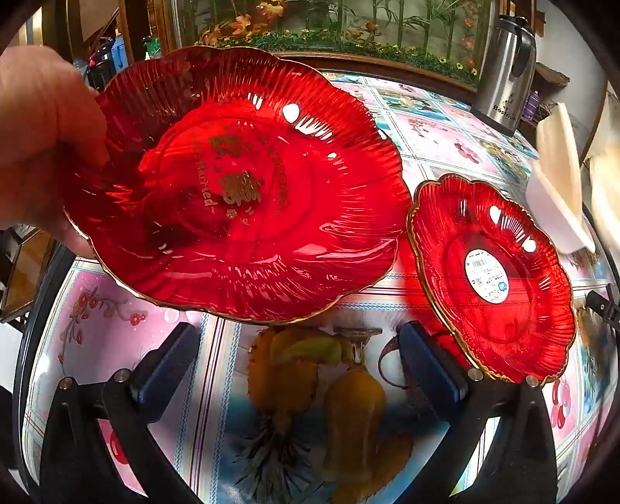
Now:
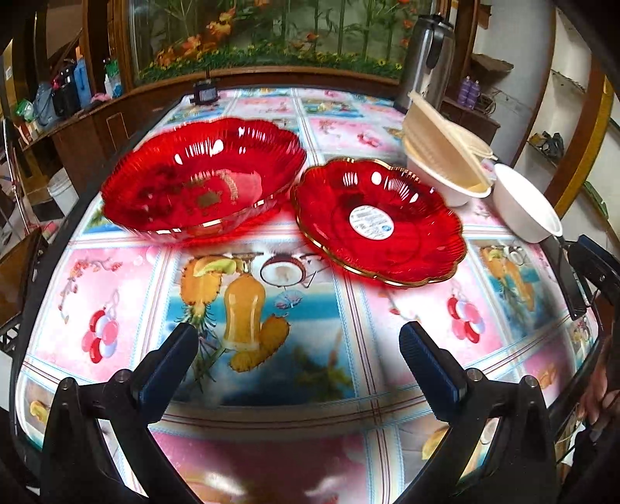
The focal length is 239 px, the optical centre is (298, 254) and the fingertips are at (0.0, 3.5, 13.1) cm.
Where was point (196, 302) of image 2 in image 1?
[276, 410]
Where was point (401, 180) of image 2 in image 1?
[516, 218]
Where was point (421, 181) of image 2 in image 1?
[535, 223]
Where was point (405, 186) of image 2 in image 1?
[520, 228]
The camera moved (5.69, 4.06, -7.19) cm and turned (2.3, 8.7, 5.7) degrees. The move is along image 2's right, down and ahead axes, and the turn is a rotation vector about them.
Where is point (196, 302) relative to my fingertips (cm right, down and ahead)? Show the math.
Match in image 1: (276, 410)
Lens distortion: too large to triangulate
Estimated depth ≈ 15.7 cm
Right of the camera ≈ -7.2 cm
Down from the camera ≈ 3.4 cm
Offset = (right, down, depth) - fingertips = (-7.2, 3.4, 15.7) - (0.0, 3.5, 13.1) = (-7.2, -0.1, 2.6) cm
If I closed now, would that point be between the fingertips? no
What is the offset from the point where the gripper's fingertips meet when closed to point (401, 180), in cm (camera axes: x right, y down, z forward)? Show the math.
Match in image 1: (516, 218)
Lens distortion: too large to triangulate
Estimated depth ≈ 23.4 cm
Right of the camera ≈ 11.2 cm
Down from the camera ≈ -8.0 cm
Offset = (right, down, depth) - fingertips = (11.2, -8.0, 23.4) - (0.0, 3.5, 13.1) = (11.2, -11.5, 10.3) cm
If I closed now, would that point be between the fingertips? no
